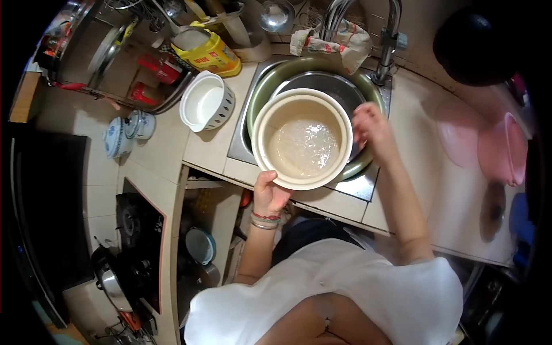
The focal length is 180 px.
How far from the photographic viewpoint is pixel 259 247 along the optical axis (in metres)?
0.367

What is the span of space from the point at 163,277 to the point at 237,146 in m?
0.721

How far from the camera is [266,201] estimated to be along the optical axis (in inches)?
13.40

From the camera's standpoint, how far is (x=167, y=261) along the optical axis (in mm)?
625

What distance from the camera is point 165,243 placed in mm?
614

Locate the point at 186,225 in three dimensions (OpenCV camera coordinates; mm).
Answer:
(-683, 383, 1306)

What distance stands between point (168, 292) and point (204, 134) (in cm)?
78.2

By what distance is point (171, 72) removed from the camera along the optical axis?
1.775 feet

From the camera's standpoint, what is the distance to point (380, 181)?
373mm

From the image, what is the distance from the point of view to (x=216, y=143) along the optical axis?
1.729ft

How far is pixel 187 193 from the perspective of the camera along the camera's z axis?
122.5 centimetres

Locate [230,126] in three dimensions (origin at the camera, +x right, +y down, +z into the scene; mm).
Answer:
(-119, -160, 513)

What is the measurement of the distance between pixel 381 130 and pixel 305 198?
0.848 ft

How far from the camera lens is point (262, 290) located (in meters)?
0.223

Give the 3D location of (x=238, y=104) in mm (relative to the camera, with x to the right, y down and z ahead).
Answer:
(-96, -229, 504)
